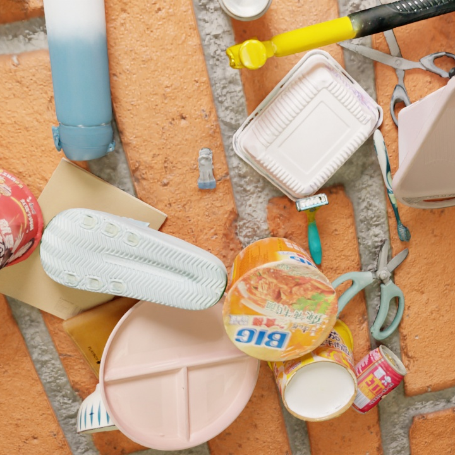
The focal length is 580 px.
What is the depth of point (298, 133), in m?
0.709
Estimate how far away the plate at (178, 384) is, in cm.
80.9
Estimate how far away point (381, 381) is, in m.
0.876
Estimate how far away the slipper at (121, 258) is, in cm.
74.9
